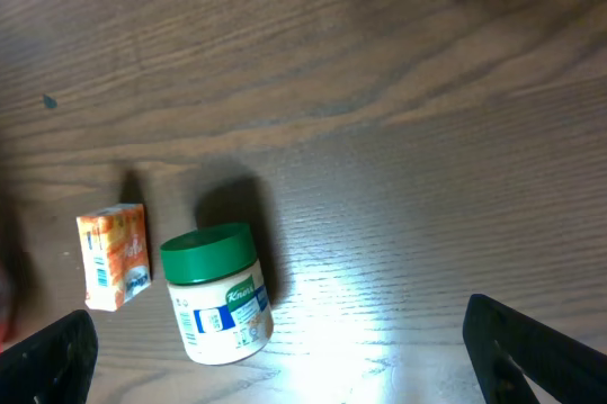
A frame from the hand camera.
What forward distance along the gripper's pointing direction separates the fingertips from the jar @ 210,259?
around 12.3 centimeters

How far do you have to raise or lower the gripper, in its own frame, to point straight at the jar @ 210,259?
5.8 centimeters down

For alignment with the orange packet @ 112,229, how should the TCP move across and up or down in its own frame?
12.0 centimeters left; 6.2 centimeters down

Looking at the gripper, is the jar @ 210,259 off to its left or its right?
left

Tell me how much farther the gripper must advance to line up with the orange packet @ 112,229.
around 16.9 centimeters

